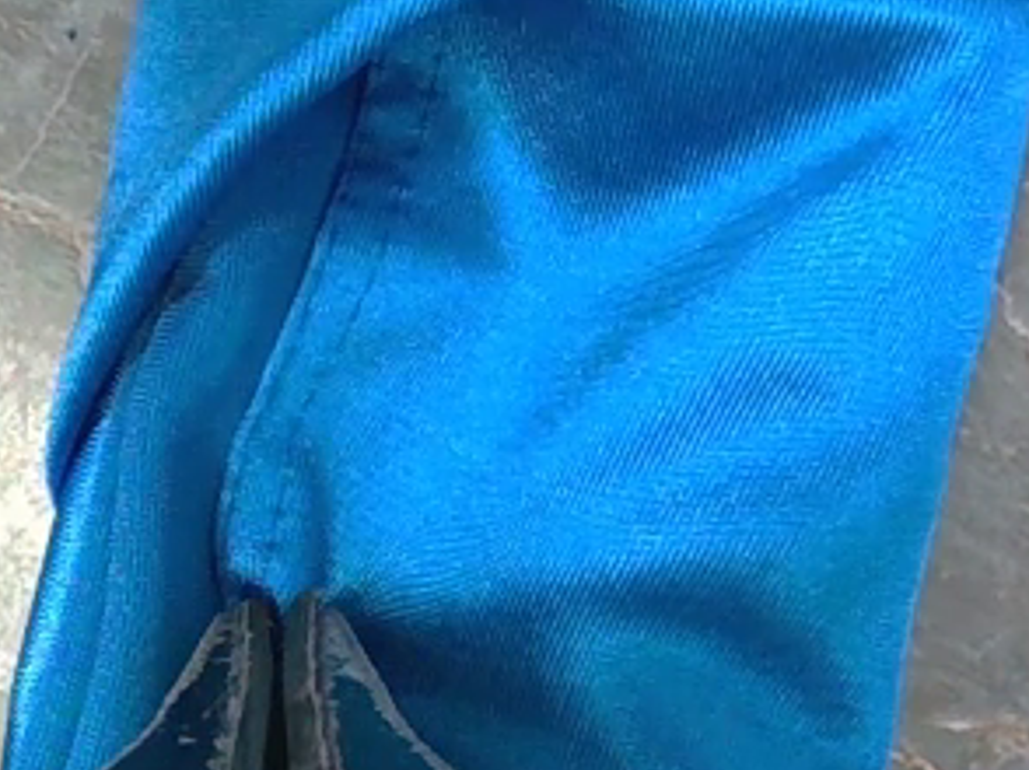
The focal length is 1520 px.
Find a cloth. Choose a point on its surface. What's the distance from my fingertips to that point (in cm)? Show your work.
Where the fingertips would meet: pixel (280, 641), depth ≈ 15.0 cm
Cloth: pixel (579, 113), depth ≈ 14.3 cm
Forward = object depth - fingertip depth = 14.3 - 15.0 = -0.7 cm
Right of the fingertips ≈ 2.8 cm
Down from the fingertips ≈ -5.0 cm
Straight-line distance = √(forward² + right² + down²) = √((-0.7)² + 2.8² + (-5.0)²) = 5.8 cm
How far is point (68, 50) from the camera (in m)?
0.162
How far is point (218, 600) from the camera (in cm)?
15.1
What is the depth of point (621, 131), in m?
0.142
